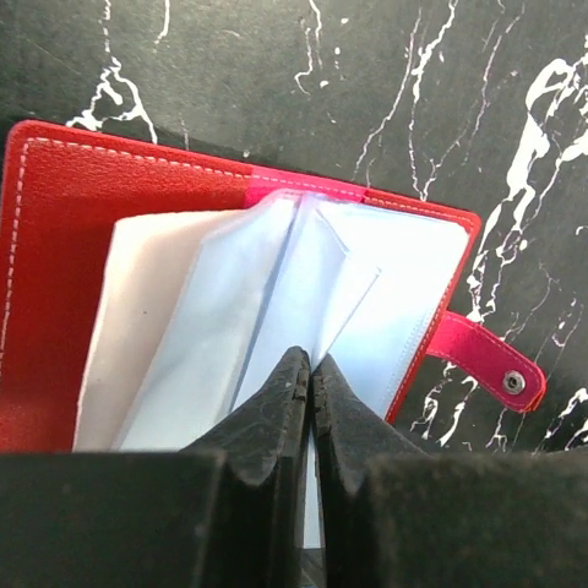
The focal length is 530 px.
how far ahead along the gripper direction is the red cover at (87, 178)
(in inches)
0.9 inches
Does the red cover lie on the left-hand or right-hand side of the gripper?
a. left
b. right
a
